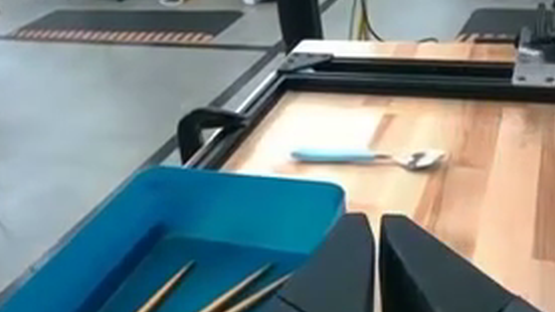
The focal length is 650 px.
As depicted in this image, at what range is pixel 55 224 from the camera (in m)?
2.207

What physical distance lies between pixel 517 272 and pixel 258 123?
364 millimetres

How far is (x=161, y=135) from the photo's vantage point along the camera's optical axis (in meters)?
2.647

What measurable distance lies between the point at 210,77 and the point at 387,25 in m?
0.915

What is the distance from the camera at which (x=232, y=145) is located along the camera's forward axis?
714 millimetres

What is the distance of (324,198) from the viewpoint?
517 mm

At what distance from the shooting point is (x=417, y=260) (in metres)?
0.085

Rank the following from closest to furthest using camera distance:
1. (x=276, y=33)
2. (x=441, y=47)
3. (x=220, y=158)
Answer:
(x=220, y=158), (x=441, y=47), (x=276, y=33)

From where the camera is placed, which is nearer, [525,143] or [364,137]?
[525,143]

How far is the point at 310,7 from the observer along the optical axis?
2077mm

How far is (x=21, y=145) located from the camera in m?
2.739

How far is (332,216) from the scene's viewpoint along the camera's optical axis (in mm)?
518

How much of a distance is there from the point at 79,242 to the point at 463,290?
0.465m

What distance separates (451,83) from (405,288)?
2.322 ft

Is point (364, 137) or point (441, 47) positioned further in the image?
point (441, 47)

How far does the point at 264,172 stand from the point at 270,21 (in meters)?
3.086

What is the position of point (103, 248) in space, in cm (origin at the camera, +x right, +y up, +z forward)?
(-13.8, -7.3, 53.2)

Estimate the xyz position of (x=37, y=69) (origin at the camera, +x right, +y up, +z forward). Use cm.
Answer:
(-126.2, 46.0, 349.2)

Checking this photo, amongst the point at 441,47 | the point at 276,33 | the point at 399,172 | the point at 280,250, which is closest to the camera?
the point at 280,250

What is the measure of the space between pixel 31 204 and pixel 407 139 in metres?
1.931

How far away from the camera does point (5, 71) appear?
3.527m

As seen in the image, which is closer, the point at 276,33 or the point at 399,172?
the point at 399,172

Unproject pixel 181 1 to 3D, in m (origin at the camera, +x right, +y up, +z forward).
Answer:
(-0.602, 0.991, 4.159)
